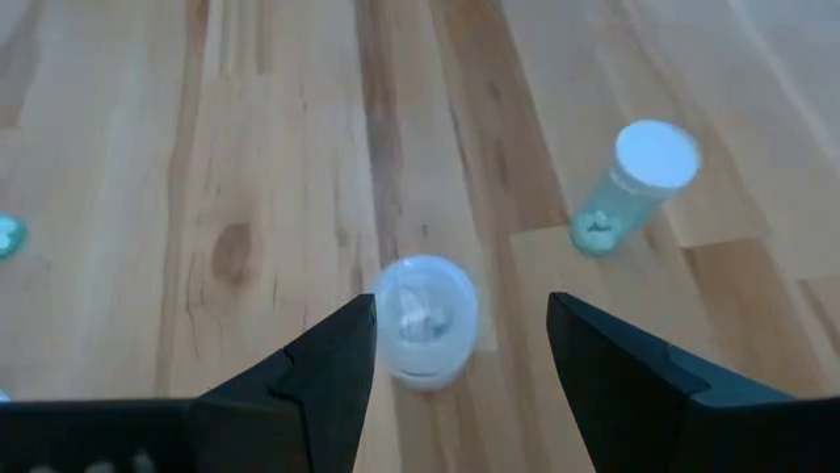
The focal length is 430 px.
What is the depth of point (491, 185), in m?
0.200
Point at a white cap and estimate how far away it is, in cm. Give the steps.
Pixel: (658, 153)
Endpoints: (619, 136), (695, 175)
Span in pixels = √((695 − 619)² + (175 − 136)²) = 85 px
Physical span ≈ 2.6 cm
Distance = focal length × physical span ÷ span in pixels = 430 × 2.6 ÷ 85 = 13.2 cm
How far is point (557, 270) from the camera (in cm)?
18.2
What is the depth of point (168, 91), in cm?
22.7
